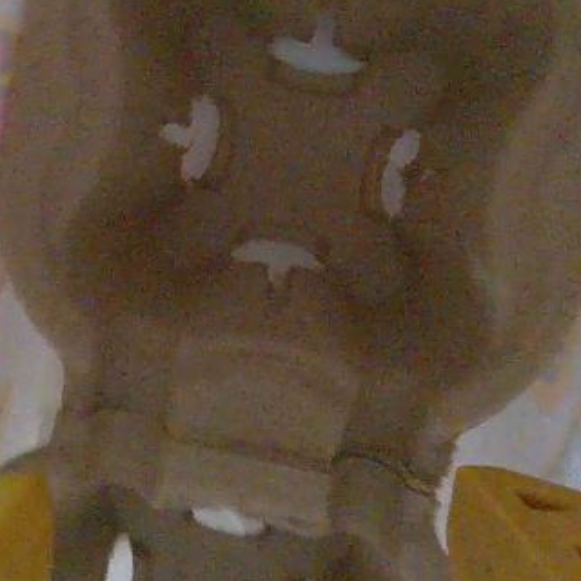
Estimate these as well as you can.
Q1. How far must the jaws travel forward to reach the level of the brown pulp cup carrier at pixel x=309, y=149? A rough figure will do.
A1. 0.07m.

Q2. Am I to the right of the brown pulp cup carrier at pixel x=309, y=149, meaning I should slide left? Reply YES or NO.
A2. NO.

